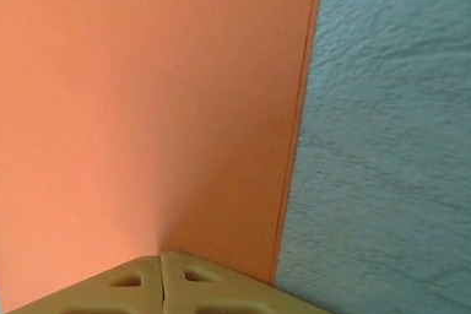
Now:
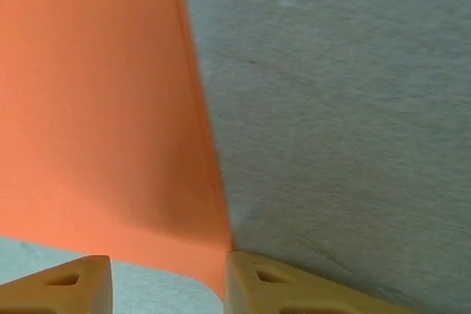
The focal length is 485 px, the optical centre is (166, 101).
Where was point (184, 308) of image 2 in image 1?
out of view
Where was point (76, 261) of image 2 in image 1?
on the gripper
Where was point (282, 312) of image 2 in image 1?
on the gripper
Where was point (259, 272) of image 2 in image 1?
on the gripper
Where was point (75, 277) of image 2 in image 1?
on the gripper
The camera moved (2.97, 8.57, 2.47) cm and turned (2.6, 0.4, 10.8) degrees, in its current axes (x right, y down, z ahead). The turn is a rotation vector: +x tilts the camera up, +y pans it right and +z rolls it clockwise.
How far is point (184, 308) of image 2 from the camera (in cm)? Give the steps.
Same point in image 1: out of view, so can't triangulate
Estimated depth ≈ 11.1 cm
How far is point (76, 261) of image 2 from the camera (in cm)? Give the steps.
Same point in image 1: it moves with the camera, so can't triangulate
Estimated depth ≈ 8.6 cm
